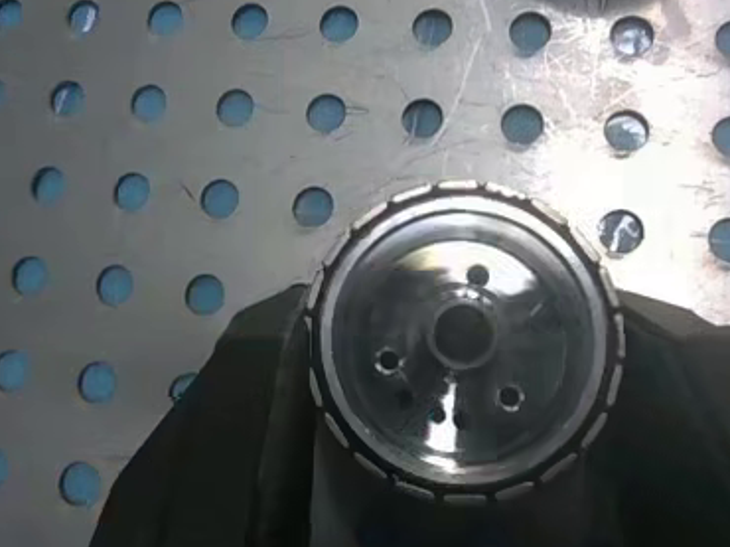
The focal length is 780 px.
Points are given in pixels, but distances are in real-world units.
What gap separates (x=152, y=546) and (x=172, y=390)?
0.05m

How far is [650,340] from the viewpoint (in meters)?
0.09

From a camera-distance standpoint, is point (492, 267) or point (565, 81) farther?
point (565, 81)

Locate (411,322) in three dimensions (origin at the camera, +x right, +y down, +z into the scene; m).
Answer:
(0.005, 0.006, 0.092)

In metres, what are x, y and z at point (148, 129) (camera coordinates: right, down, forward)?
(-0.036, -0.024, 0.126)

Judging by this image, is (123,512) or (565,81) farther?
(565,81)

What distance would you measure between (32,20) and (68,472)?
0.256 ft

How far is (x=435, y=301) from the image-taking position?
0.304 ft

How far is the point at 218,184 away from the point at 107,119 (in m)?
0.02

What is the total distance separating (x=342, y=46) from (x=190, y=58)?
0.084 feet

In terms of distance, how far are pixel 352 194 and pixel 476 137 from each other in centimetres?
2.1

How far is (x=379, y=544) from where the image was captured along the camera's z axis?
0.343ft

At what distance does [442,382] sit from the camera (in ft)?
0.30

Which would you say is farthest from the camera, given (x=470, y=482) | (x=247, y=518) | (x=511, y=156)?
(x=511, y=156)

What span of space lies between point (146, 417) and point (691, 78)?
95mm

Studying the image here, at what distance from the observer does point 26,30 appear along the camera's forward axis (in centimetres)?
13.4

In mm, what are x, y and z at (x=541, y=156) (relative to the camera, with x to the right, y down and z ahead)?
(26, -17, 114)

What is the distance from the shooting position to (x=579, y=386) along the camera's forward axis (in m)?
0.09

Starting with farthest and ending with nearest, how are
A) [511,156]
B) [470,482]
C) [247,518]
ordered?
[511,156], [470,482], [247,518]

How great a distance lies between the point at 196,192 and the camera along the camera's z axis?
0.403 ft

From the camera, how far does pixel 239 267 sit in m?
0.12

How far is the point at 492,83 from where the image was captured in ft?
0.39
